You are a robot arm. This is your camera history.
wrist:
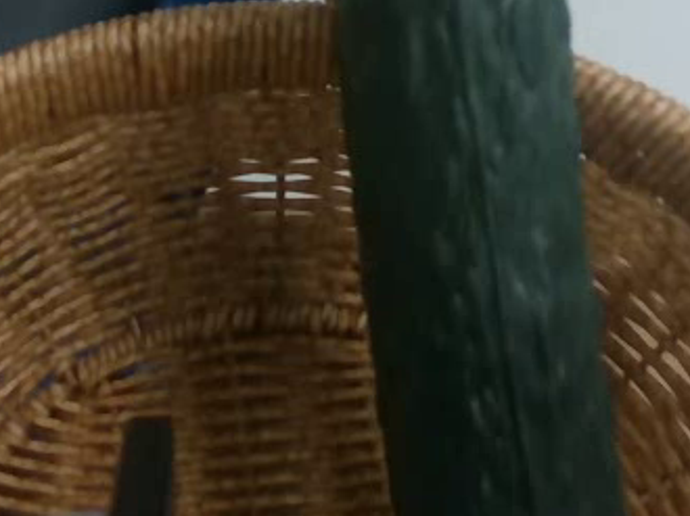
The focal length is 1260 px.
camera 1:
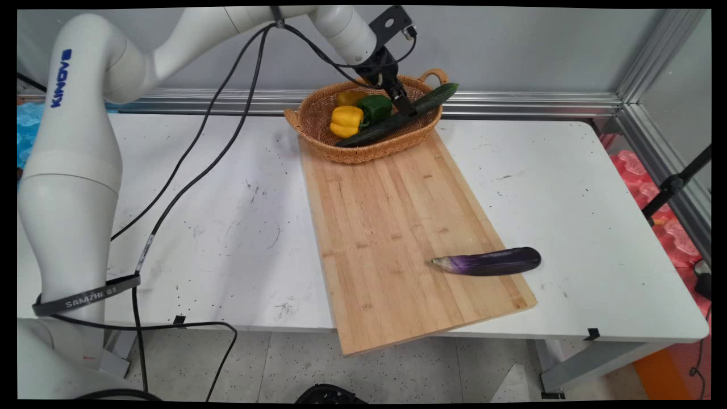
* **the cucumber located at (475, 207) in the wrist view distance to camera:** 8 inches
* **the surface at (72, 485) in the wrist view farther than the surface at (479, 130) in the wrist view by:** 3 inches
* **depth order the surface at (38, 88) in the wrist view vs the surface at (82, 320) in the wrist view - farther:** the surface at (82, 320) in the wrist view
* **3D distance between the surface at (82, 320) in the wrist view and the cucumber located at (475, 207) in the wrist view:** 5 inches
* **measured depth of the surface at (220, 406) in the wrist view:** 12 inches
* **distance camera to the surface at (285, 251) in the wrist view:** 11 inches
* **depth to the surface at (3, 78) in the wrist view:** 10 inches
